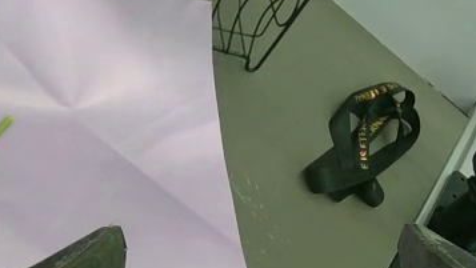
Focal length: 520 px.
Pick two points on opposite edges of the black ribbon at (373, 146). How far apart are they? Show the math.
Real span ≈ 9.5 cm
Edges: (330, 125), (398, 159)
Apparent span = sqrt((398 - 330)^2 + (159 - 125)^2) = 76 px
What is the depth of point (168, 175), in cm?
48.3
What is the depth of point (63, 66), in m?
0.473
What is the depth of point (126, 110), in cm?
49.8
